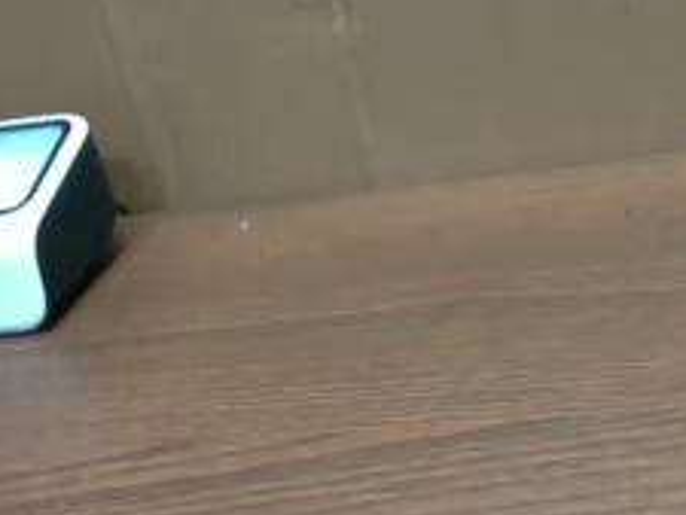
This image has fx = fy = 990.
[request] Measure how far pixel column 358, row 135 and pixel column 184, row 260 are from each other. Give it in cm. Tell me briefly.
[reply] Taking depth into account, pixel column 358, row 135 and pixel column 184, row 260 are 13.6 centimeters apart.
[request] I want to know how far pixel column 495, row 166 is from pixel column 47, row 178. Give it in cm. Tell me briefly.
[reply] The 3D distance between pixel column 495, row 166 and pixel column 47, row 178 comes to 27.1 centimeters.
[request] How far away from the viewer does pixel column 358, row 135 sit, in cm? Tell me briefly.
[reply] From where the picture was taken, pixel column 358, row 135 is about 64.8 centimeters away.
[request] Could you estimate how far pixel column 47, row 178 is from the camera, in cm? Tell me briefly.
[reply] The camera sees pixel column 47, row 178 at a depth of 59.1 centimeters.
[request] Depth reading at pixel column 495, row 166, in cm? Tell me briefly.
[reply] Measured from the camera, pixel column 495, row 166 is 63.4 centimeters away.
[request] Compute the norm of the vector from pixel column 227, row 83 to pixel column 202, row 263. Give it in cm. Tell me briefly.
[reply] Taking depth into account, pixel column 227, row 83 and pixel column 202, row 263 are 12.2 centimeters apart.
